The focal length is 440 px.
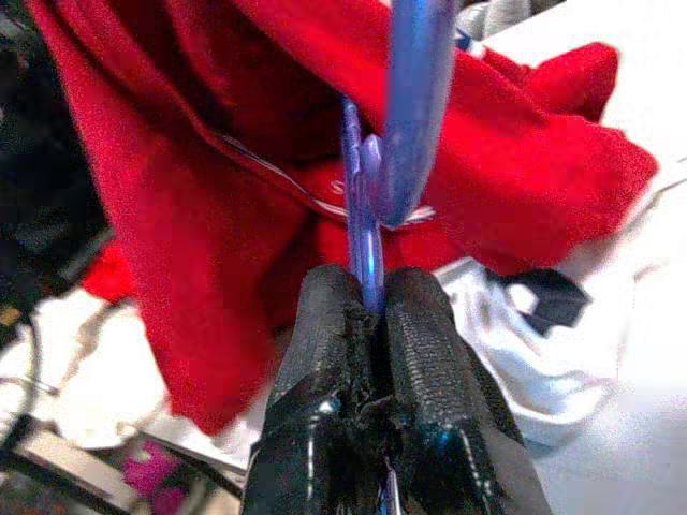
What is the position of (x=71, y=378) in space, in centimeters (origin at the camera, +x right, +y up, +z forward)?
(-31.7, -14.6, 49.3)

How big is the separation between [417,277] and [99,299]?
585mm

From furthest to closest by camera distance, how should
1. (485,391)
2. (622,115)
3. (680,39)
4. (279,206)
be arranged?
1. (680,39)
2. (622,115)
3. (279,206)
4. (485,391)

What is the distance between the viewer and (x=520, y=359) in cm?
18.4

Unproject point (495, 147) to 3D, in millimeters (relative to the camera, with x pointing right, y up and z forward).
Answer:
(60, 42, 170)

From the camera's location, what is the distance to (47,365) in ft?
1.687

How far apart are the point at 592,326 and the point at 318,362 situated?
0.188 meters

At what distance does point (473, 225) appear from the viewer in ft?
0.622

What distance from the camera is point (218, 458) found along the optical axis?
0.276m

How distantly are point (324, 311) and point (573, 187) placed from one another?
0.154 m

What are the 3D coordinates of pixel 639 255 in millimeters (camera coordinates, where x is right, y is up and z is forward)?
(151, -2, 218)

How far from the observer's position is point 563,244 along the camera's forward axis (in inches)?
7.69

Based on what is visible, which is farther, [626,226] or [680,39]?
[680,39]

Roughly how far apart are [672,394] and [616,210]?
0.086 metres

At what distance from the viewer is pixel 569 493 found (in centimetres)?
16.9

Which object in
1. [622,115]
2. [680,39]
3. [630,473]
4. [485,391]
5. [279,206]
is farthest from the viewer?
[680,39]

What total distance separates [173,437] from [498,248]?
300 millimetres

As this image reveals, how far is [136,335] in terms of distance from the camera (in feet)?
1.567

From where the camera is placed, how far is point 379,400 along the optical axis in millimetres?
62

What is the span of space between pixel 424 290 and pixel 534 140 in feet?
0.418

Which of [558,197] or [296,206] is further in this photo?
[296,206]

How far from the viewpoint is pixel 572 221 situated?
185 mm

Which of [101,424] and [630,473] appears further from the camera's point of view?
[101,424]
